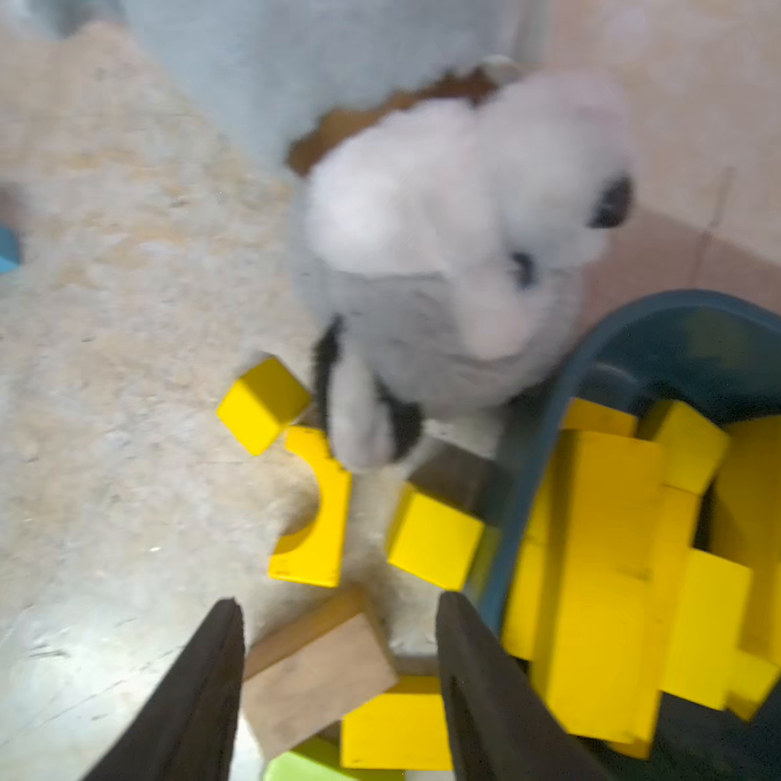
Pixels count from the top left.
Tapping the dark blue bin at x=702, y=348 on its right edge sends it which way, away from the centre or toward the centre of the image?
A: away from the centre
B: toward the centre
B: toward the centre
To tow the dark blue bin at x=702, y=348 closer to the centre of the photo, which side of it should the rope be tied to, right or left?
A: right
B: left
B: left
